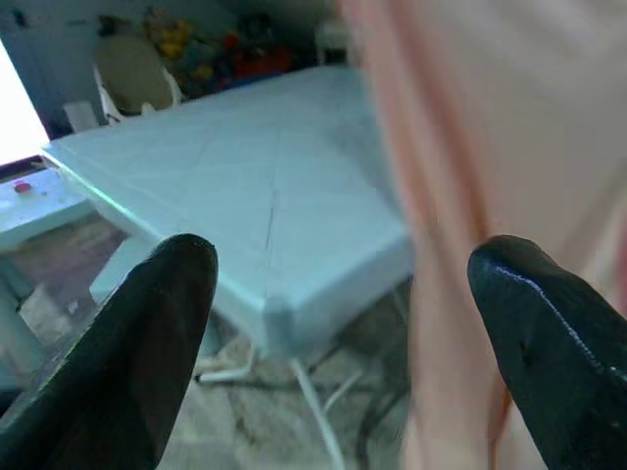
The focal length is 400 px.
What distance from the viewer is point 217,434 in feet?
3.14

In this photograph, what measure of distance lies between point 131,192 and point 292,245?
258 millimetres

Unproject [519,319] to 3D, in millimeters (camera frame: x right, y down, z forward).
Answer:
(40, 16, 77)

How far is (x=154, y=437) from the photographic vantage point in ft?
0.22

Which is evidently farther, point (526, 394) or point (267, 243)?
point (267, 243)

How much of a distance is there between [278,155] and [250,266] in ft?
0.80

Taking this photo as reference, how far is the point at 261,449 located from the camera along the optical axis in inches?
35.83

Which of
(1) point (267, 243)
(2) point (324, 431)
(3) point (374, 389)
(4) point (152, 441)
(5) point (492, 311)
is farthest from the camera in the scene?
(3) point (374, 389)

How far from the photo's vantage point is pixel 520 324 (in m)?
0.08

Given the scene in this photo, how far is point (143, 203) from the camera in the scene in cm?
41.5

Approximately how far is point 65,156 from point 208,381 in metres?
0.70

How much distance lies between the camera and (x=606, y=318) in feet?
0.21

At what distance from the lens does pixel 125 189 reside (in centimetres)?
46.2

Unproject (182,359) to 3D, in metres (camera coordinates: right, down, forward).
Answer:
(-0.026, 0.024, 0.076)

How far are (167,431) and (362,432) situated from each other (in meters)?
0.96

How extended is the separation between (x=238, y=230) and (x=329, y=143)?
0.22 metres

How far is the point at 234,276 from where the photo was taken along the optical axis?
26.7 cm

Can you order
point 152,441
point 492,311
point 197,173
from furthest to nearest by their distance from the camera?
point 197,173, point 492,311, point 152,441

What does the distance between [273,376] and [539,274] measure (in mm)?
1094

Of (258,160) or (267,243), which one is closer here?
(267,243)

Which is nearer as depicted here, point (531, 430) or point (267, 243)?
point (531, 430)

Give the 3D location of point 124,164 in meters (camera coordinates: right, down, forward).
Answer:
(-0.271, -0.103, 0.559)

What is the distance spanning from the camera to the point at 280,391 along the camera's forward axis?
3.427ft
